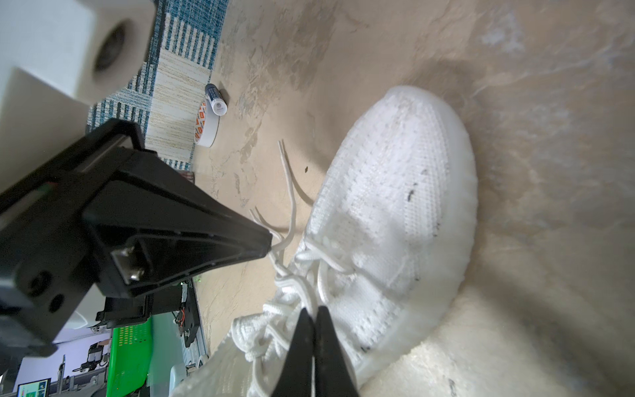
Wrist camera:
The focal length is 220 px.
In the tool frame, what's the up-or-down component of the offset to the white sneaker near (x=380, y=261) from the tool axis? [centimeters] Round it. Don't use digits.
one centimetre up

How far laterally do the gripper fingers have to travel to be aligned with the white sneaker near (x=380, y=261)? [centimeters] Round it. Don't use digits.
three centimetres to the right

